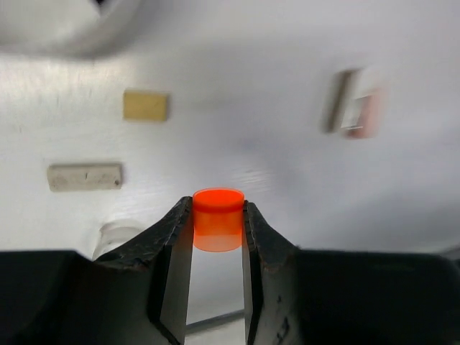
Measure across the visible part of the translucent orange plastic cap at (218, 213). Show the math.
Actual size ≈ 3.1 cm
Edges: (218, 188), (218, 251)
Size in pixels = 251 - 188 = 63 px
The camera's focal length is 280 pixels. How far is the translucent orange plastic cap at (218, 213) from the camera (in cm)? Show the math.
Distance = focal length · actual size / size in pixels = 280 · 3.1 / 63 = 13.8 cm
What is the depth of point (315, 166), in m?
0.291
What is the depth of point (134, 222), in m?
0.262
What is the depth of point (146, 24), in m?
0.214
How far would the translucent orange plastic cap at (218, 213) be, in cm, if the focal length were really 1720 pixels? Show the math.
Distance = focal length · actual size / size in pixels = 1720 · 3.1 / 63 = 84.6 cm
